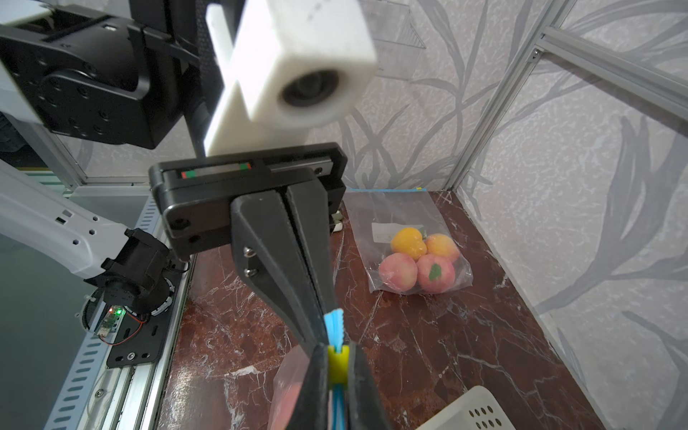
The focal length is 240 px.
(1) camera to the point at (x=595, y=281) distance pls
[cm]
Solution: around 44.8 cm
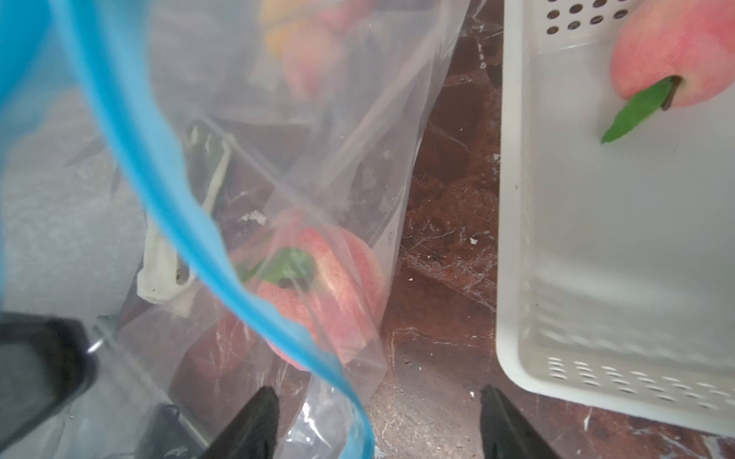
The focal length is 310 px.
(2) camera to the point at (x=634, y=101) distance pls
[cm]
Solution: around 20.3 cm
